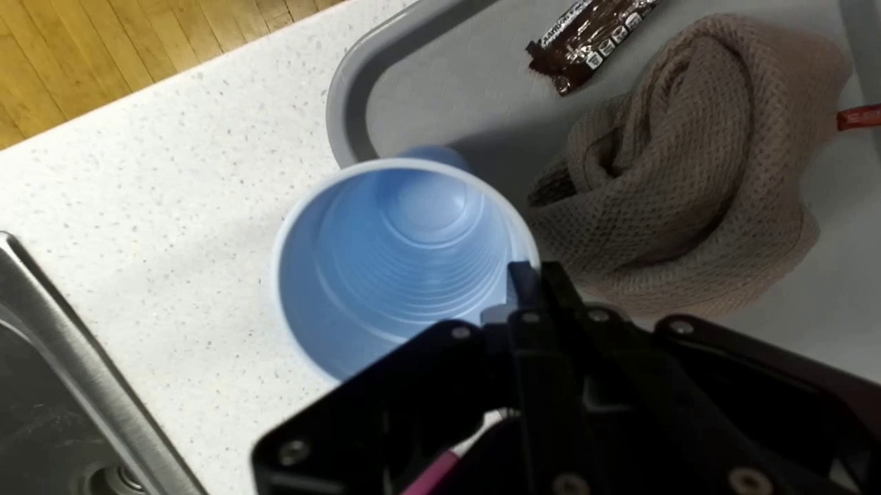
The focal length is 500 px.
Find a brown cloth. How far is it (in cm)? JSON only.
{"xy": [688, 192], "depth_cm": 23.2}
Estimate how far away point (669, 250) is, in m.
0.26
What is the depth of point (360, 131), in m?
0.30
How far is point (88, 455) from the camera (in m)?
0.57
